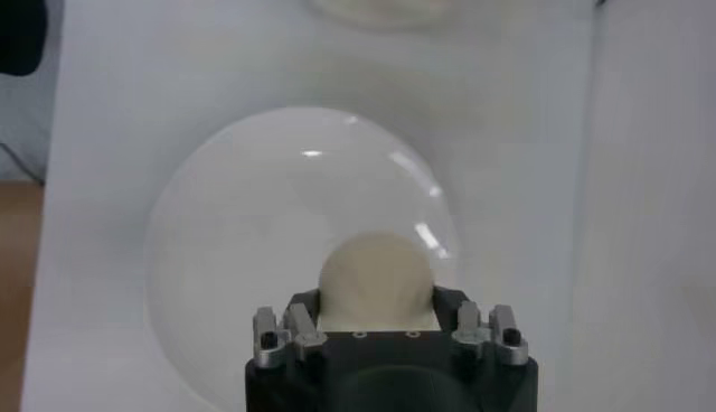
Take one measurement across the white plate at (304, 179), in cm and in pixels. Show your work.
True span ≈ 30.5 cm
Edges: (149, 318), (420, 159)
Span in pixels = √((420 - 149)² + (318 - 159)²) = 314 px
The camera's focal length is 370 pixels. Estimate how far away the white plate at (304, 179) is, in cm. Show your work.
Depth = focal length · true span / span in pixels = 370 · 30.5 / 314 = 35.9 cm
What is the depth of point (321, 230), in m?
0.390
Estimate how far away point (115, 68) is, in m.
0.336
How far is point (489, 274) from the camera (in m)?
0.457
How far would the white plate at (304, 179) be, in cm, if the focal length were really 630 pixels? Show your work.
Depth = focal length · true span / span in pixels = 630 · 30.5 / 314 = 61.2 cm
